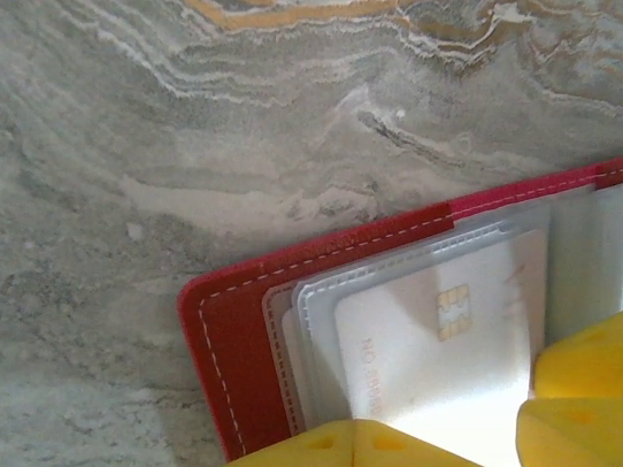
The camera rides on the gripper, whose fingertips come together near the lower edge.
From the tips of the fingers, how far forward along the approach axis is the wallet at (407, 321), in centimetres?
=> 1.1 centimetres
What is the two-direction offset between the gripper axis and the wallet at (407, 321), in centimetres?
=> 1.1 centimetres right; 2.3 centimetres up
